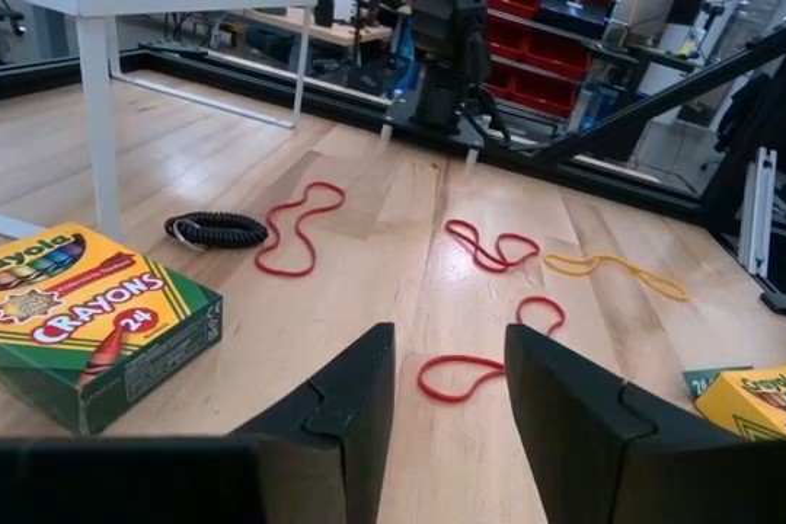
Vertical offset of the crayon box near (763, 402) w.r.t. gripper axis, gripper frame.
Down by 100 mm.
Could you work out how far sideways the hand has to go to line up with the black coil near (210, 230)?
Left by 134 mm.
how far in front of the tool tip is the crayon box near (763, 402), along the approach
Around 117 mm.
Advance the TCP 290 mm along its approach direction: would it remain short of the black coil near (210, 230)?
No.
can u tell if the crayon box near (763, 402) is left or right of gripper
Right.
